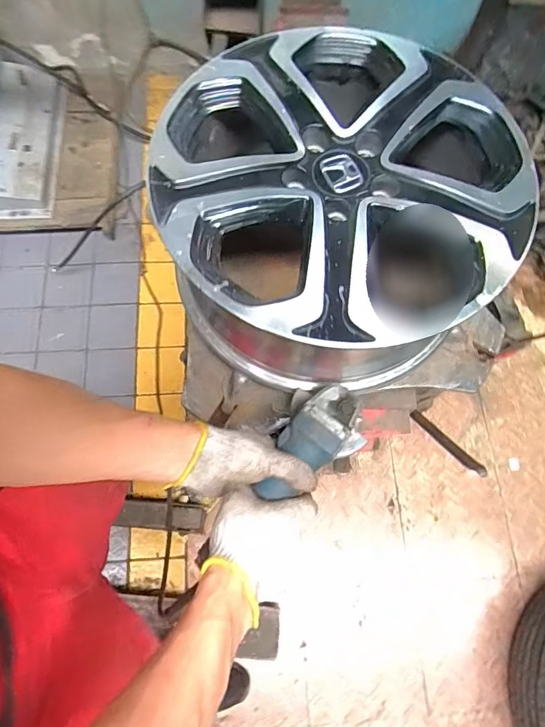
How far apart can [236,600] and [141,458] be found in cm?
15.7

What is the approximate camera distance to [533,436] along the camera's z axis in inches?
55.32

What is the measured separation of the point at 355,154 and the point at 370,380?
0.303 meters

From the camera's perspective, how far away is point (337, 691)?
117.7 centimetres

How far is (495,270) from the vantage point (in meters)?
0.512

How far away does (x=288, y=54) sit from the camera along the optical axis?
0.624 m

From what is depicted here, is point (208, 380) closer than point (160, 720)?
No

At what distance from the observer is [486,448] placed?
4.601 ft

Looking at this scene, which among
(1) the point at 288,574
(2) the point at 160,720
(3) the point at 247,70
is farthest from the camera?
(1) the point at 288,574

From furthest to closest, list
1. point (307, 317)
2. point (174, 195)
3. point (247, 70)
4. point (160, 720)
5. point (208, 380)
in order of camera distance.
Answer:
point (208, 380) → point (247, 70) → point (174, 195) → point (307, 317) → point (160, 720)

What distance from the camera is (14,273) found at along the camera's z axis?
1550mm

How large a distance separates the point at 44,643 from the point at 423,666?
1.102 meters

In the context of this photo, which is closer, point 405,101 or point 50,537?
point 50,537

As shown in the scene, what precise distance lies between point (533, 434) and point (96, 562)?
1297 mm

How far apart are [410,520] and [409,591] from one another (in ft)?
0.596

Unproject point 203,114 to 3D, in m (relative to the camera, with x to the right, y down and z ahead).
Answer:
(-0.090, -0.325, 0.599)

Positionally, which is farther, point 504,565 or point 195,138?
point 504,565

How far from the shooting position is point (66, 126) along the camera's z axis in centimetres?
164.6

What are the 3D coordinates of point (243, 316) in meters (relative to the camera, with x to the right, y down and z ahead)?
(-0.031, -0.050, 0.494)

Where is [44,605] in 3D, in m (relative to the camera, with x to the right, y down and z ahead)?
(-0.227, 0.240, 0.461)

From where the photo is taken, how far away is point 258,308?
1.631 ft

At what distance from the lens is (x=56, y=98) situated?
1657mm

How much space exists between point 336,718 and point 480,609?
474mm
